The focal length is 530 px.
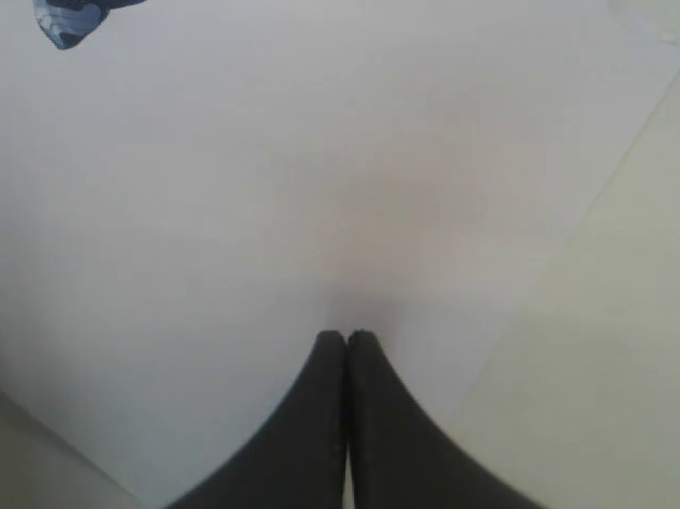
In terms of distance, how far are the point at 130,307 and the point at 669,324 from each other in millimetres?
143

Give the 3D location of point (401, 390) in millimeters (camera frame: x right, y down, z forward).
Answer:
(10, 23, 91)

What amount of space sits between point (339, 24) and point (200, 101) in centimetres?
5.0

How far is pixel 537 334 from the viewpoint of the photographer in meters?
0.142

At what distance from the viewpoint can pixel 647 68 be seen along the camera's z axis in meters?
0.163

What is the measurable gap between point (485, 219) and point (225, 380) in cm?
8.2

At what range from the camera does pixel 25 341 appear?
0.135 metres

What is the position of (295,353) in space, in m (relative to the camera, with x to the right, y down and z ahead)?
(-0.011, 0.025, 0.137)

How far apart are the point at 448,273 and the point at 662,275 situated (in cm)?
5.9

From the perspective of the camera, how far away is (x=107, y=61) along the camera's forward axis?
6.10 inches

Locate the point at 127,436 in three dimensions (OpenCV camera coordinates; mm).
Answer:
(-52, 44, 131)

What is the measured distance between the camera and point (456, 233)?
0.483 ft

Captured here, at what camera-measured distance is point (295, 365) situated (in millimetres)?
137

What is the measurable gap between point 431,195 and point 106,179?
91 millimetres

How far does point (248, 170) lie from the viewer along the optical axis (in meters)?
0.149

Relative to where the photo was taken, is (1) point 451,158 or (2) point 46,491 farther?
(1) point 451,158

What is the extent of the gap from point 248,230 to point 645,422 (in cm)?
11.4

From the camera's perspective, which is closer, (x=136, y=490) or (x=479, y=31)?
(x=136, y=490)

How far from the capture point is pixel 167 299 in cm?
13.9

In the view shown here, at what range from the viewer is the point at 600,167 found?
0.506ft

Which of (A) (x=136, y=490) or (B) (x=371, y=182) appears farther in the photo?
(B) (x=371, y=182)
